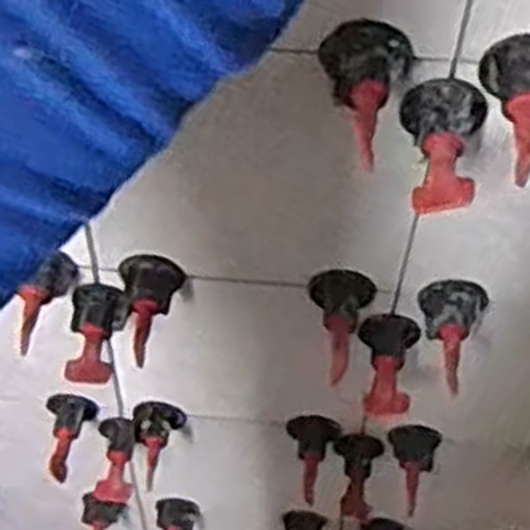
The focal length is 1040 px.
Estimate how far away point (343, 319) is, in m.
0.48
